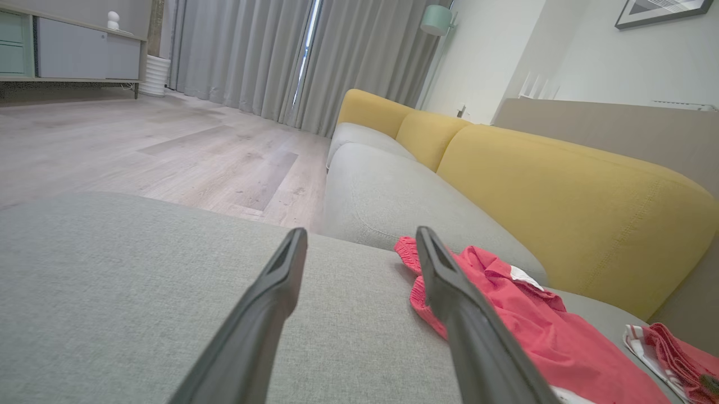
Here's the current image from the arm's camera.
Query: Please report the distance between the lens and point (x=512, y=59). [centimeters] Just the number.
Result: 174.0
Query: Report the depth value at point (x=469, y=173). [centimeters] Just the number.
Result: 131.7
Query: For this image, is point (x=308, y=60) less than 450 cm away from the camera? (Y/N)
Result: Y.
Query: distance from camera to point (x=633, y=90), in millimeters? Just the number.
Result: 1220
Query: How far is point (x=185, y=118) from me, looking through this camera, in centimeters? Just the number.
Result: 224.5
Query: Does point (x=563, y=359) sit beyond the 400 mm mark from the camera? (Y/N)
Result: N.
